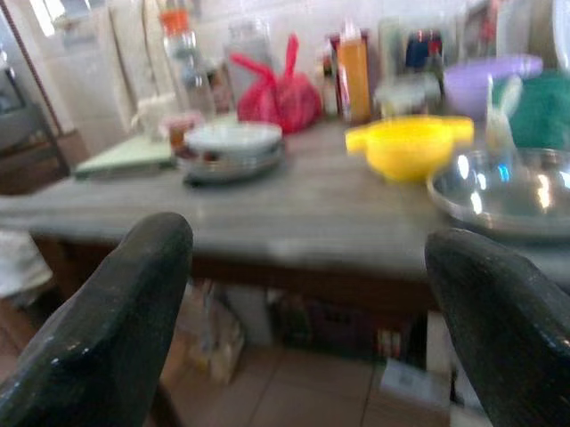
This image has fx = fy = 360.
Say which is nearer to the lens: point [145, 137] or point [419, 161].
Point [419, 161].
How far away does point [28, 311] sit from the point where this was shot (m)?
0.884 meters.
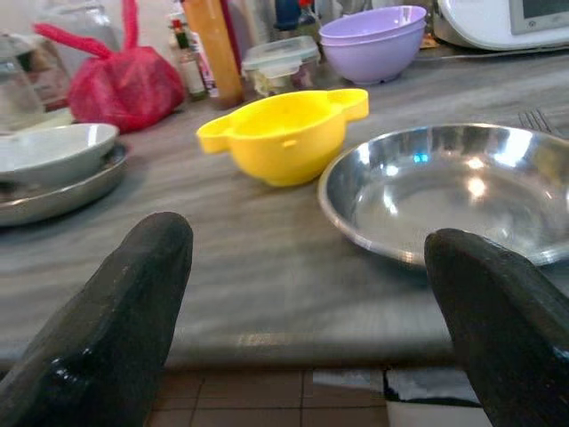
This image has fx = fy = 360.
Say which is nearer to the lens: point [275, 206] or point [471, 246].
Point [471, 246].
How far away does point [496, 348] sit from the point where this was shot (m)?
0.070 meters.
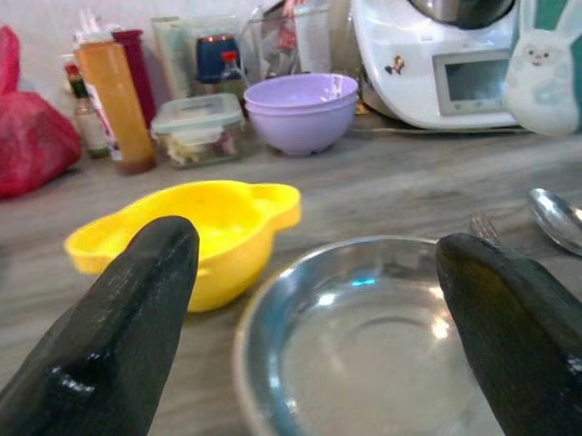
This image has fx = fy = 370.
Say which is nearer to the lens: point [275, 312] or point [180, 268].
Point [180, 268].
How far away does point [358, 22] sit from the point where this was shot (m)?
0.489 meters.
